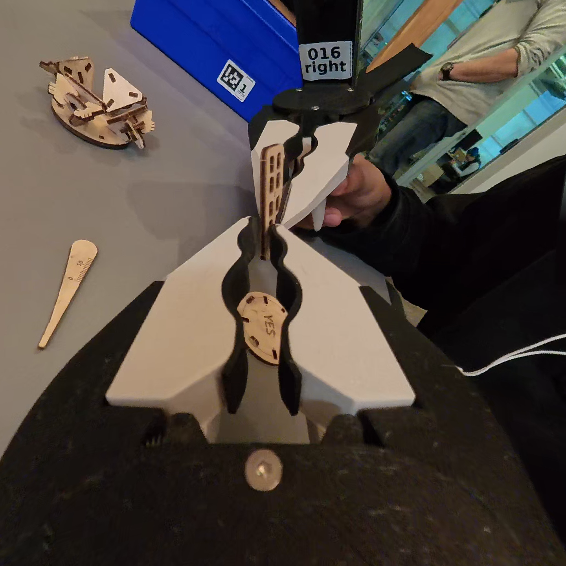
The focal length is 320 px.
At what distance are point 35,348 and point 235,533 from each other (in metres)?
0.121

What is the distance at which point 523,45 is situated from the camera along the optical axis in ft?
4.313

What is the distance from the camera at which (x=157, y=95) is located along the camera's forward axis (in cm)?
29.1

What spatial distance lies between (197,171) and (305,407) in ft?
0.792

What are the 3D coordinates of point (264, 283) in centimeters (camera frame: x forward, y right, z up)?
(24.0, -1.5, 0.2)

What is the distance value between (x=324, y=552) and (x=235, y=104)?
1.441 feet

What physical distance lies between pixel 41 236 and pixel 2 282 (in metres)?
0.030

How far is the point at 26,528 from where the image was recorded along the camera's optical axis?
0.047 metres

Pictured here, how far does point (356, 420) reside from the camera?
0.064 meters

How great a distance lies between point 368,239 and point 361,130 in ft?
0.543

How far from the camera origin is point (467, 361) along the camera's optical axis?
267 millimetres

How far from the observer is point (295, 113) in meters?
0.219

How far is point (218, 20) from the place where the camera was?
1.049 ft

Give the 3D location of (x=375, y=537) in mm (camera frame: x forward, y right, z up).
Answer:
(48, 12, -34)

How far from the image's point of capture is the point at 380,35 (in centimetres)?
449.0

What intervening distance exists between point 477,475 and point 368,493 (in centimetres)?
2.1

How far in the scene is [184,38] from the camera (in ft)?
1.109

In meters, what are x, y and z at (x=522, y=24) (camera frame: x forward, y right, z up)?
(1.359, 1.065, 1.165)
